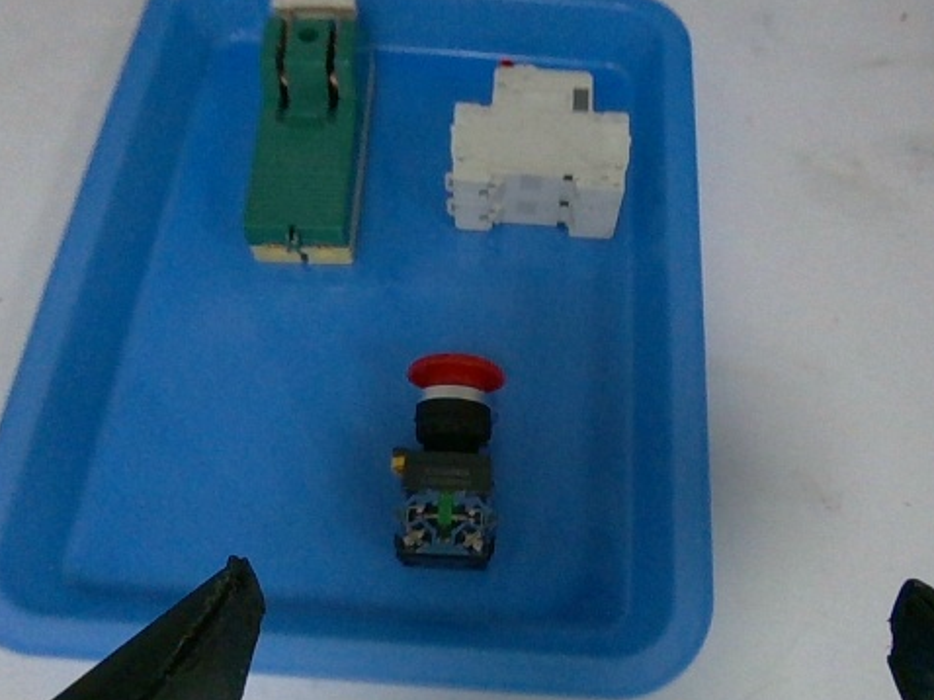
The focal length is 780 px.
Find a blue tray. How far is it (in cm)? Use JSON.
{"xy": [210, 407], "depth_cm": 32.2}
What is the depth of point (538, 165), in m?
0.328
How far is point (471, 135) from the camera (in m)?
0.333
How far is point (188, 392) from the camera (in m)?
0.324
